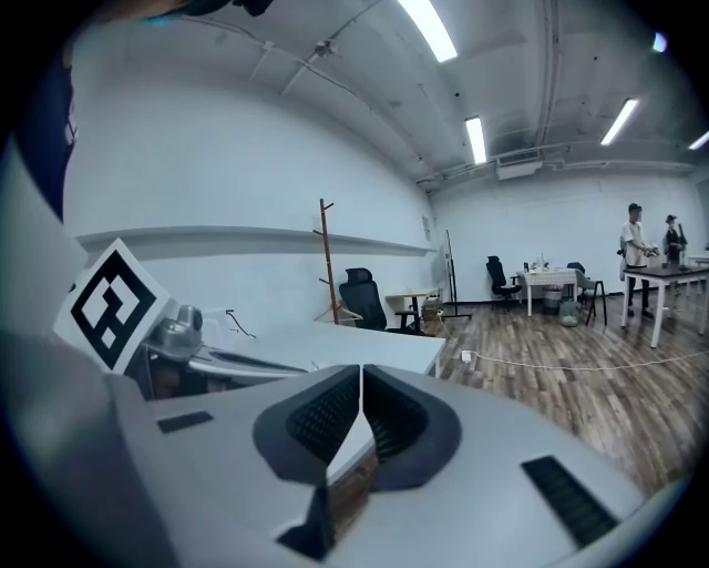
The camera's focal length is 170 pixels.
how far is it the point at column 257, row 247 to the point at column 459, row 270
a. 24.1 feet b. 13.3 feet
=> b.
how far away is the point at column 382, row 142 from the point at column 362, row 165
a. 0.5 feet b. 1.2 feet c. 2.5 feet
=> c.
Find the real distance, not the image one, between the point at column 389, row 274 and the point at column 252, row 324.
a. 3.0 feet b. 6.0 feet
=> b.
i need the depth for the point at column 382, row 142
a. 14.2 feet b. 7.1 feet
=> b.
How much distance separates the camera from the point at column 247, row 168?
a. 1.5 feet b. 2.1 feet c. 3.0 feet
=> c.
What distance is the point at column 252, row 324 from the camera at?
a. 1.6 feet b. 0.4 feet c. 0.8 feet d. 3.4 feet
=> d.
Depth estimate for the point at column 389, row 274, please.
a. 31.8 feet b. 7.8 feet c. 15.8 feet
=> b.
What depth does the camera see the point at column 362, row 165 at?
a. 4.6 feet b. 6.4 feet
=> b.
